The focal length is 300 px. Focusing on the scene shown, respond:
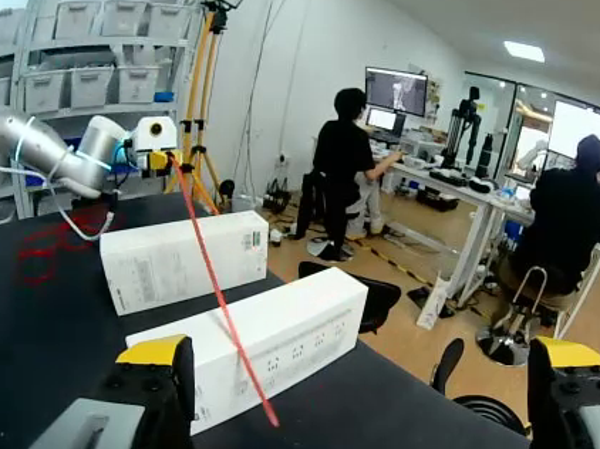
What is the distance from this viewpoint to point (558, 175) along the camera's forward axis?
0.955 m

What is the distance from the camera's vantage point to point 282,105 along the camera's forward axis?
2.850 m

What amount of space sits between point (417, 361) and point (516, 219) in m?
0.949

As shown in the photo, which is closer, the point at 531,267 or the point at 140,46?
the point at 531,267

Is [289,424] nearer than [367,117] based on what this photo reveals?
Yes

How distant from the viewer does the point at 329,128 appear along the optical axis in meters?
1.887

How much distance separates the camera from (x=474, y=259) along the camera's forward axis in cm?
169.1

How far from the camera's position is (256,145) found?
2.854 metres

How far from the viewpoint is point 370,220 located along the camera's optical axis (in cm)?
240.3

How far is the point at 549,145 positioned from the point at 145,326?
2.169 m

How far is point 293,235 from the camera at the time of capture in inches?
92.74

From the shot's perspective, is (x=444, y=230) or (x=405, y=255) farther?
(x=444, y=230)

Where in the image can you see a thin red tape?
[223, 307]

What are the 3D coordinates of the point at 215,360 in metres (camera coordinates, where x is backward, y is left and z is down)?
(-0.236, 0.078, 0.116)

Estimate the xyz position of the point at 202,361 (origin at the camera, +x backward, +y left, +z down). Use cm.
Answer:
(-22.9, 8.8, 11.6)

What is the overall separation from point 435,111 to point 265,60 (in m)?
3.480

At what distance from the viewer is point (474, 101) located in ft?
10.885

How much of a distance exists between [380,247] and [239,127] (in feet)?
5.480
